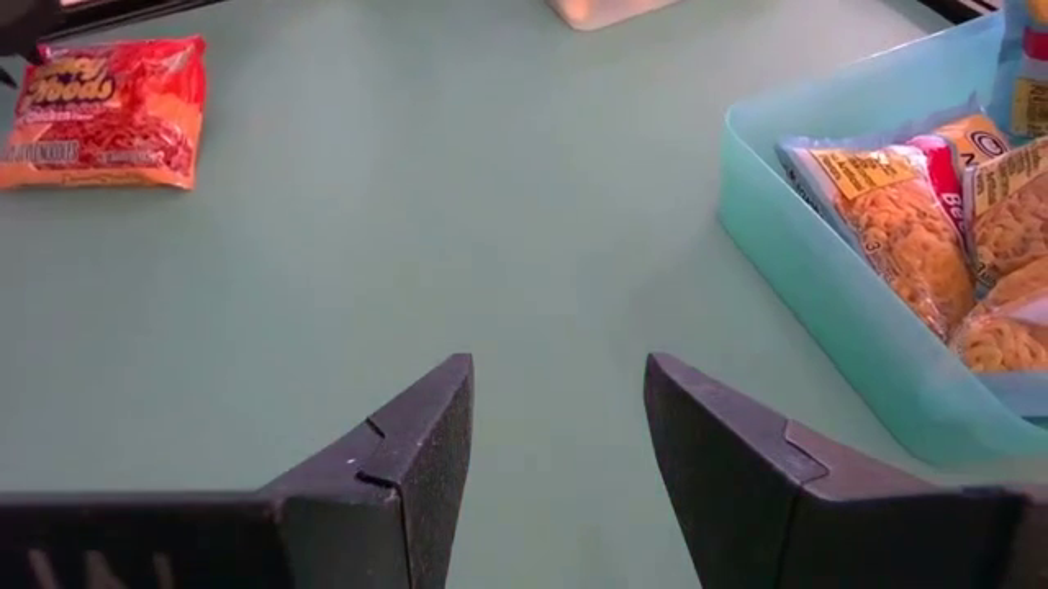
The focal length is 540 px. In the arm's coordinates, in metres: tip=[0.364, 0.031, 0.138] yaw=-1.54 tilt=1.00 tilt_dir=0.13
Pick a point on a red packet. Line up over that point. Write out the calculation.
Red packet: at (107, 107)
Where the gripper would land: (598, 540)
Offset right in the image ≈ -0.309 m
Offset up in the image ≈ 0.267 m
Image right, in the arm's axes = (cos(yaw), sin(yaw)) = (cos(-1.54), sin(-1.54)) = (0.031, -1.000)
Image up, in the arm's axes = (-sin(yaw), cos(yaw)) = (1.000, 0.031)
Move = offset right * image right + offset up * image up = -0.309 * (0.031, -1.000) + 0.267 * (1.000, 0.031) = (0.257, 0.317) m
Goal = tip + move = (0.364, 0.031) + (0.257, 0.317) = (0.621, 0.348) m
Length of the move = sqrt(0.257^2 + 0.317^2) = 0.408 m
Lined up already (within 0.02 m)? 0.408 >= 0.02, so no
